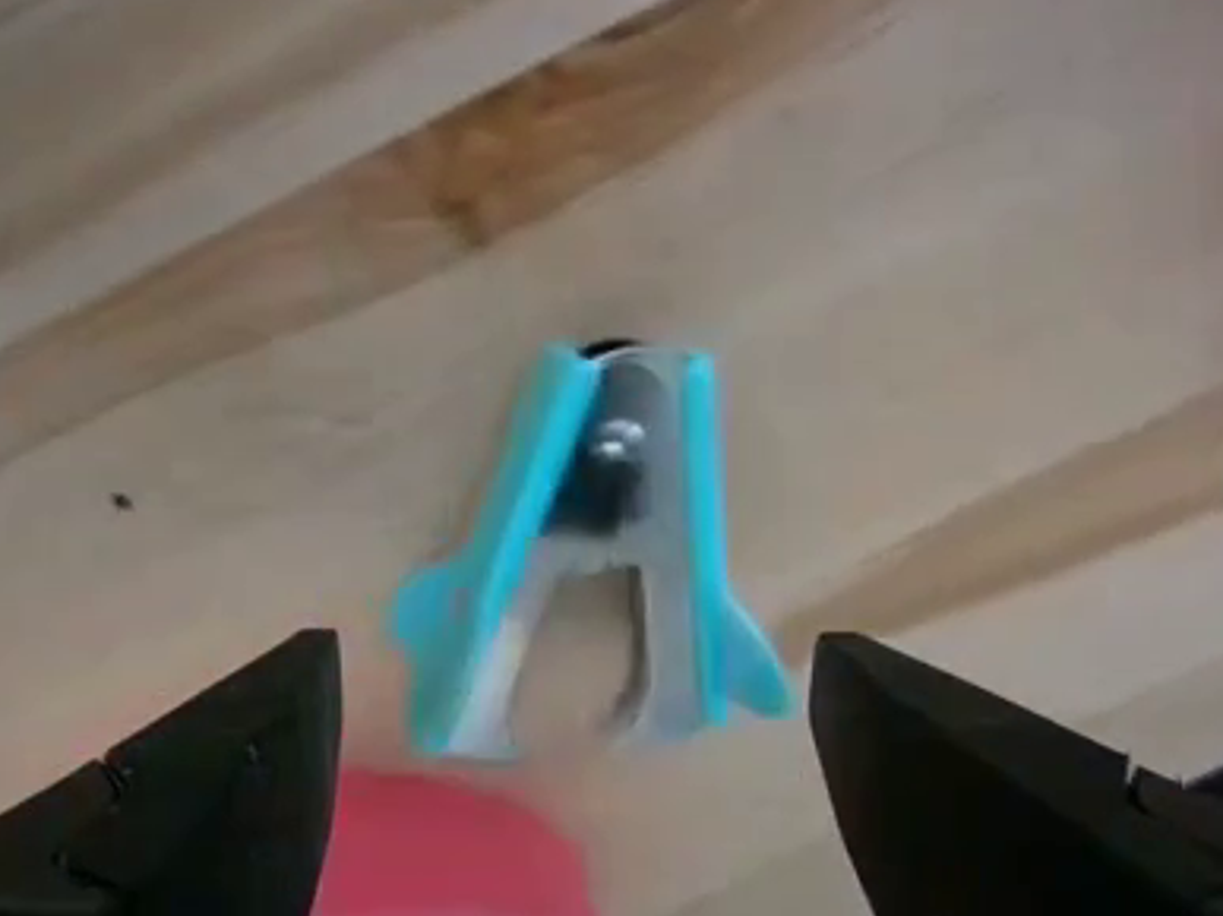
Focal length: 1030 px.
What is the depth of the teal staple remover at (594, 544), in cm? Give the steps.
Physical size: about 4.5 cm
Edge pixels: (412, 577), (720, 523)
Size in pixels = sqrt((720 - 412)^2 + (577 - 523)^2) = 313 px
Depth = focal length * physical size / size in pixels = 1030 * 4.5 / 313 = 14.8 cm
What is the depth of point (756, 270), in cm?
13.3
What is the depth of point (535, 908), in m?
0.166
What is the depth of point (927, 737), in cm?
8.1
